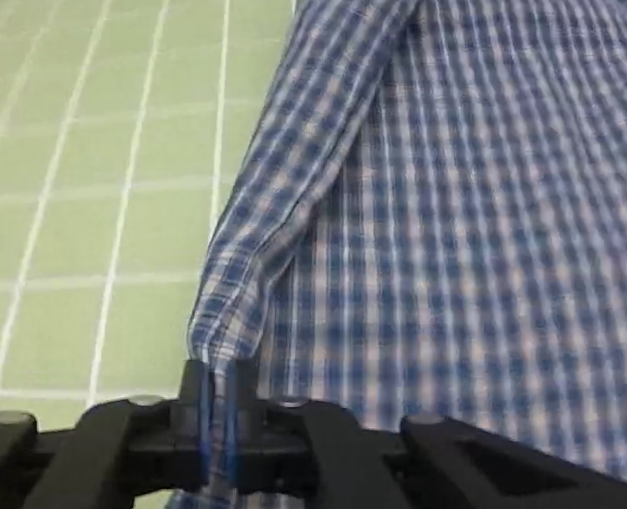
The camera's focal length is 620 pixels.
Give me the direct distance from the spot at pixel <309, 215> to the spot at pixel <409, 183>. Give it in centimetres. 4.3 centimetres
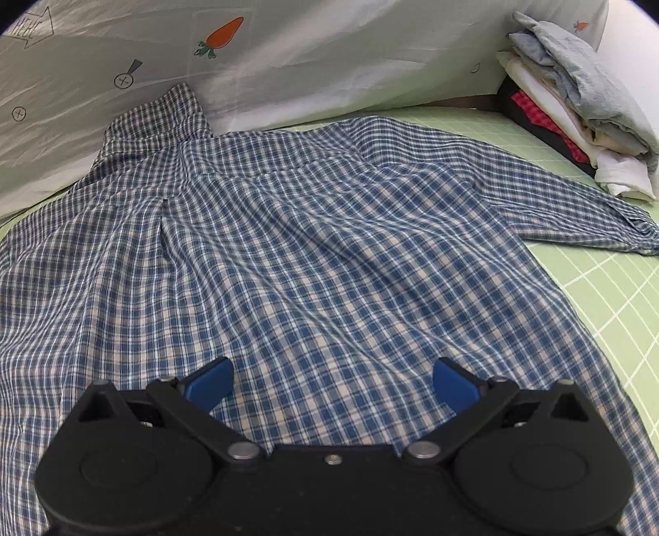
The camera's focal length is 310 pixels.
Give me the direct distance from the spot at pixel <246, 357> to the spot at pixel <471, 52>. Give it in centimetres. 51.6 centimetres
